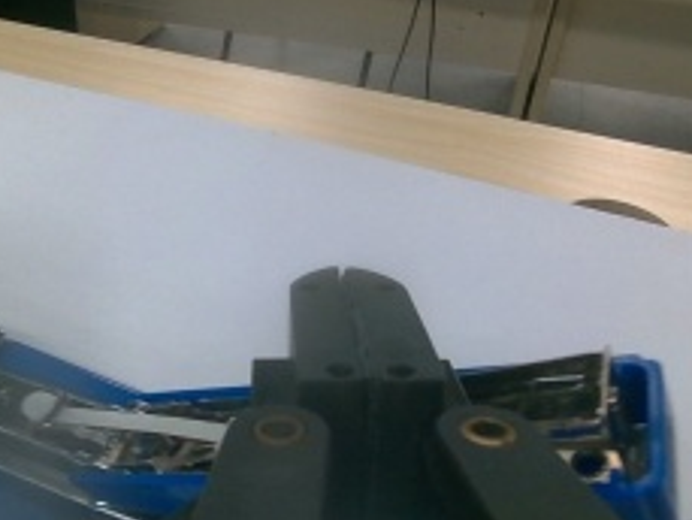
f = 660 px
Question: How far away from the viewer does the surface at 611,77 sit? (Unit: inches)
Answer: 51.7

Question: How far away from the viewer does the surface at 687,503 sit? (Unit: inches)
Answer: 6.8

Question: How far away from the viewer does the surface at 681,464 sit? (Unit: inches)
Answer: 7.1

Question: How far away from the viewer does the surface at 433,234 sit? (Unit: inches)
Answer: 9.9

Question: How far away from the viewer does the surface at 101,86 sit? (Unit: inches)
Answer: 14.9

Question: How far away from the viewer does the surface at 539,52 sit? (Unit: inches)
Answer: 51.8

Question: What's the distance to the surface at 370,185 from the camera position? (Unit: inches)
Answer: 10.8

